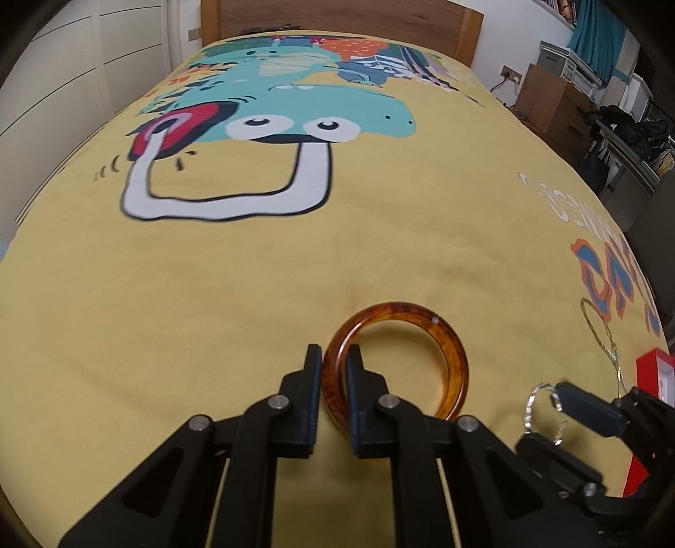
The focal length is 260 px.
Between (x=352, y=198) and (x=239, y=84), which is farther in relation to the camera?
(x=239, y=84)

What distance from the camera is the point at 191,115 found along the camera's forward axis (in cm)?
30.5

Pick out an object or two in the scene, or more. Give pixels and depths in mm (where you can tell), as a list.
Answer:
- teal cartoon creature (304, 110): 310 mm
- red box (653, 371)
- amber bangle (451, 358)
- twisted silver hoop (532, 398)
- yellow bedspread (210, 316): 143 mm
- thin gold chain (598, 329)

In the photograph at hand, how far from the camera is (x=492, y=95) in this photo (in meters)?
0.733

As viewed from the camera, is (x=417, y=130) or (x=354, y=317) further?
(x=417, y=130)

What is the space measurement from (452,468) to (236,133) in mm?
344

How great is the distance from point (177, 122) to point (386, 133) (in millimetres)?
317

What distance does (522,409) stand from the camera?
0.401ft

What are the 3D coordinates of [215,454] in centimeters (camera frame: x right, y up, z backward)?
(-3.7, -5.3, -6.2)

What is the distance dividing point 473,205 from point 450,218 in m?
0.042

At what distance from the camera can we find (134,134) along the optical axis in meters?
0.297

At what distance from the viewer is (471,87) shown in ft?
2.265

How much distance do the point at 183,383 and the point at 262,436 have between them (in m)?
0.087

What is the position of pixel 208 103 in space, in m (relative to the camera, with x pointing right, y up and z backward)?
(-0.220, 0.317, -0.333)

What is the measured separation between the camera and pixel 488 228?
200 millimetres

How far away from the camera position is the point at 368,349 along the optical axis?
14.0cm

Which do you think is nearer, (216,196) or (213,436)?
(213,436)

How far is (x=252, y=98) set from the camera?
0.344 metres
